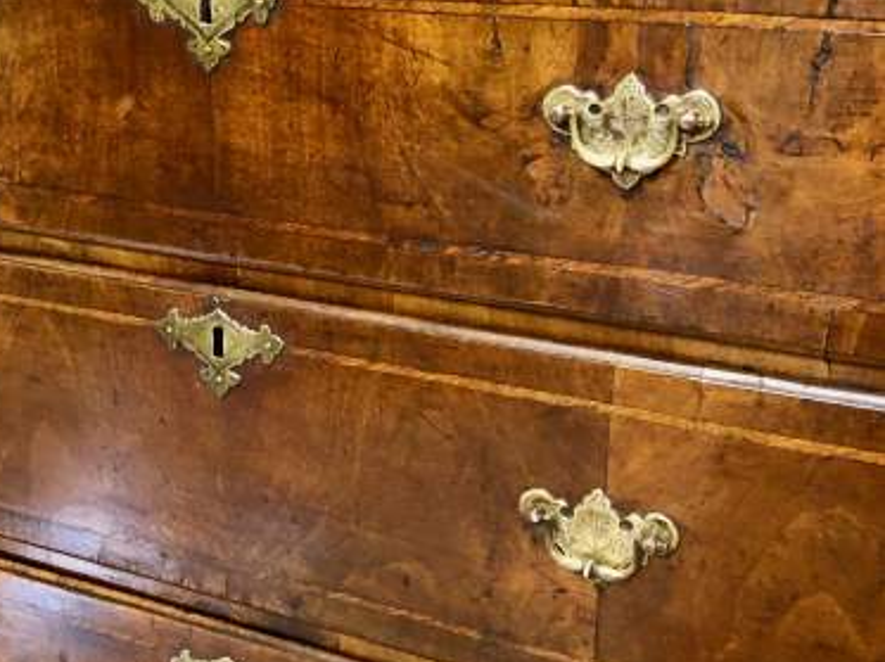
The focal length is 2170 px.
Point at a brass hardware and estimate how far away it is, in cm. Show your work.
Position in the image: (632, 126)
Opposite edges: (549, 124), (720, 126)
Span in the image = √((720 − 549)² + (126 − 124)²) = 171 px
True span ≈ 9.0 cm
Distance = focal length × true span / span in the image = 2170 × 9.0 / 171 = 114.2 cm
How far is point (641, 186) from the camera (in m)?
1.156
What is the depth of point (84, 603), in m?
1.443
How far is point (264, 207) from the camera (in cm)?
127.2
